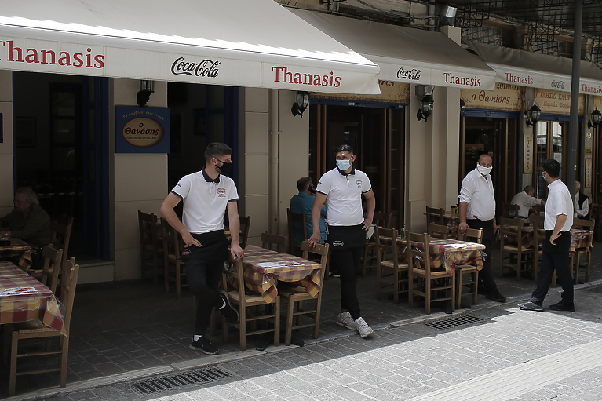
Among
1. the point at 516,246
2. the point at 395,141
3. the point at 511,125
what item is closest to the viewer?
the point at 516,246

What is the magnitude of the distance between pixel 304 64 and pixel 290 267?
2096 millimetres

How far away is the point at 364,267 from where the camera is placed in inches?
361

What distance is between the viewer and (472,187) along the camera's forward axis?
7.70 m

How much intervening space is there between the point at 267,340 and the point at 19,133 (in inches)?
389

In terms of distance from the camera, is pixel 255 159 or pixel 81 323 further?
pixel 255 159

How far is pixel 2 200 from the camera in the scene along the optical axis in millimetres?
7679

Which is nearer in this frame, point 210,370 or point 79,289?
point 210,370

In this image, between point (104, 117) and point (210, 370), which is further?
point (104, 117)

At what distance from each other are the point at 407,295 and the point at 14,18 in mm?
5414

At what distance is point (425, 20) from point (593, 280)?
5.49 metres

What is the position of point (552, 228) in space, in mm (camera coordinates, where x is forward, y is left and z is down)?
(7152, -2893, 324)

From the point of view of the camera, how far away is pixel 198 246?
545cm

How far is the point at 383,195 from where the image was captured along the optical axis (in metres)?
11.3

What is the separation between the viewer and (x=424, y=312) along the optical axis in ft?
23.3

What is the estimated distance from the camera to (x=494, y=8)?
1205 cm

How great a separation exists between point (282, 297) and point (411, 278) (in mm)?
1975

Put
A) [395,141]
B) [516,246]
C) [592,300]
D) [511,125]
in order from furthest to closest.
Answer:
[511,125], [395,141], [516,246], [592,300]

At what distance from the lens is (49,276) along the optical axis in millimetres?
5326

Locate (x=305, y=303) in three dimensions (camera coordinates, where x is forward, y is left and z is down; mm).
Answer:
(7405, -56, 1221)

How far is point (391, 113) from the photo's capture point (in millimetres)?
11266

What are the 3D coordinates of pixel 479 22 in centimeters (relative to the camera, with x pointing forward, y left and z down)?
(1280, -368, -366)

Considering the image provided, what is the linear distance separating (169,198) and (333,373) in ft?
6.68
